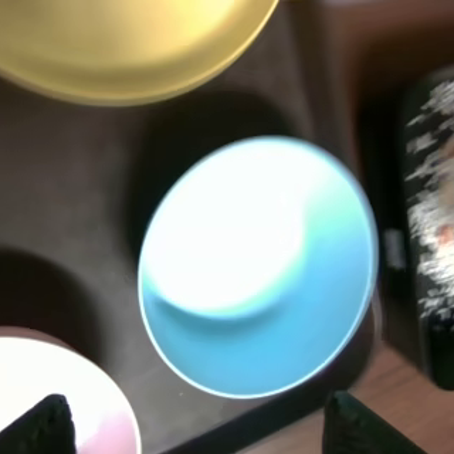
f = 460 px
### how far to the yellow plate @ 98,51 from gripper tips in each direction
4.3 centimeters left; 6.4 centimeters up; 16.0 centimeters forward

